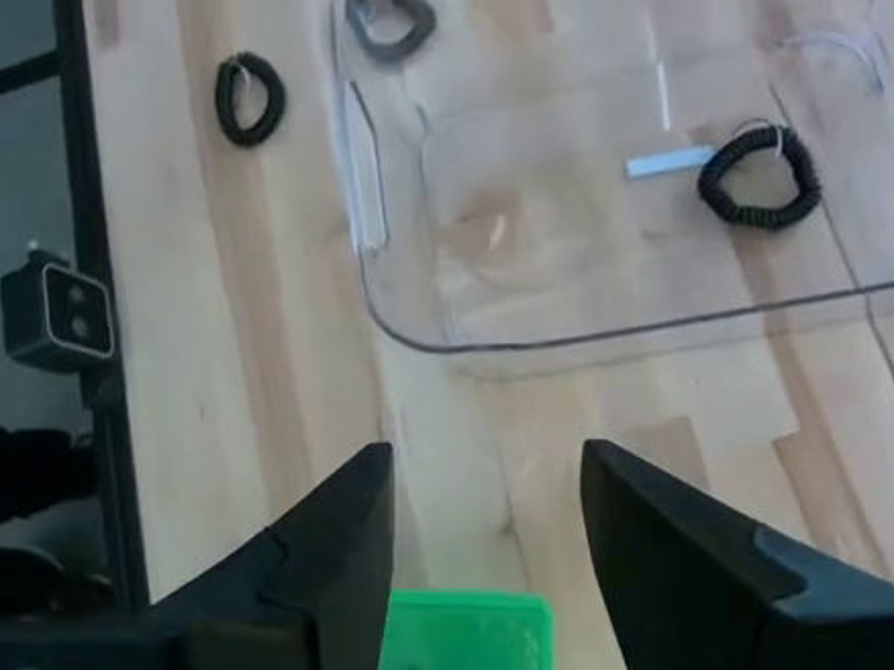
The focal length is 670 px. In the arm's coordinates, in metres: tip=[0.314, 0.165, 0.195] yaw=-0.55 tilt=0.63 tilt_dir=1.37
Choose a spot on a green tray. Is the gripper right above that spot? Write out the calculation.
Green tray: at (470, 640)
Spot straight below the gripper: (572, 509)
Error right in the picture ≈ -0.045 m
Error up in the picture ≈ -0.056 m
Picture right, in the arm's axes = (cos(yaw), sin(yaw)) = (cos(-0.55), sin(-0.55)) = (0.853, -0.523)
Picture up, in the arm's axes = (-sin(yaw), cos(yaw)) = (0.523, 0.853)
Move = error right · picture right + error up · picture up = -0.045 · (0.853, -0.523) + (-0.056) · (0.523, 0.853) = (-0.068, -0.024) m
New position = tip + move = (0.314, 0.165) + (-0.068, -0.024) = (0.246, 0.141) m
Distance to move = √((-0.068)² + (-0.024)²) = 0.072 m
Lined up (within 0.02 m)? 0.072 ≥ 0.02, so no
